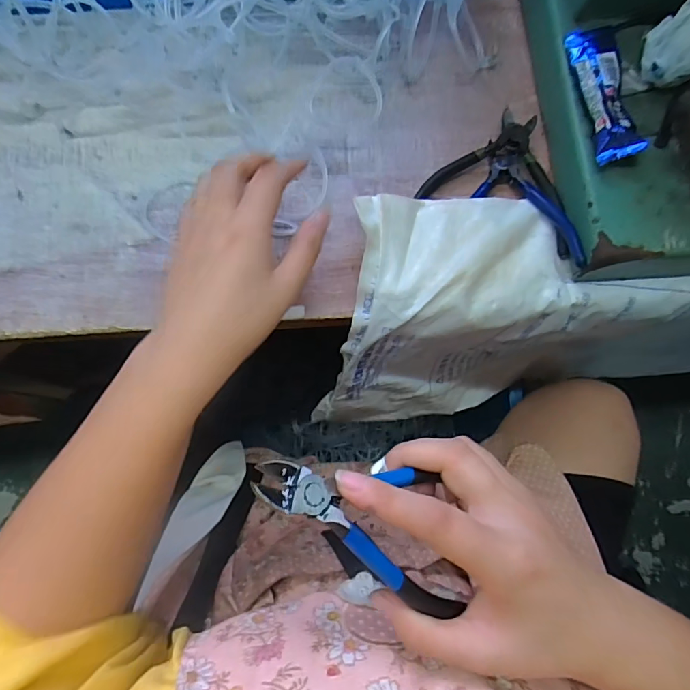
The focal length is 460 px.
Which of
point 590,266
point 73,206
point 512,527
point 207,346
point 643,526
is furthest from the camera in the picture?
point 643,526

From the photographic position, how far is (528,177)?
0.366 m

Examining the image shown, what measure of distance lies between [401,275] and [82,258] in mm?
242

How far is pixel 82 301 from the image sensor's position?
0.348 metres

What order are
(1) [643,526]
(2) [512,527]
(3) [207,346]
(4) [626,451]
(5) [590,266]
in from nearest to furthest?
(2) [512,527] < (3) [207,346] < (5) [590,266] < (4) [626,451] < (1) [643,526]

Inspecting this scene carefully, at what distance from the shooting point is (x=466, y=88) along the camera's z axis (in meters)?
0.393

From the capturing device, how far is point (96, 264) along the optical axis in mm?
352

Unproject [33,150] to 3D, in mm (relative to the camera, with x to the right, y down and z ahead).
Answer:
(-251, -157, 375)

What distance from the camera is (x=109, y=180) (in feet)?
1.216

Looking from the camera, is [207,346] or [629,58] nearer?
[207,346]

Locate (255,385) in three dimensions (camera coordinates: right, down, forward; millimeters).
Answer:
(-186, 84, 962)

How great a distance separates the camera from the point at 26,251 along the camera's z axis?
1.162ft

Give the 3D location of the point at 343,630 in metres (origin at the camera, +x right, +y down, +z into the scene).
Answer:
(-0.001, 0.146, 0.238)

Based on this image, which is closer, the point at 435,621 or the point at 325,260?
the point at 435,621

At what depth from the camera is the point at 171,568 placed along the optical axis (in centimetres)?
40.3

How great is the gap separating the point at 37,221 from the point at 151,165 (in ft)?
0.319

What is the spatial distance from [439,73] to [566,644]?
0.410 meters

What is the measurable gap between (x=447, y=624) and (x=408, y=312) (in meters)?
0.200

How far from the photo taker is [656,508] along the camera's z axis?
3.456 feet

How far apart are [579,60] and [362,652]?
41.3cm

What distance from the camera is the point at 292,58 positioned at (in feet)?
1.298

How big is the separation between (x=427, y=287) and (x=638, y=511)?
39.96 inches

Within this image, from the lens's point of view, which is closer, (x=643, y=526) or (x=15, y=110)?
(x=15, y=110)
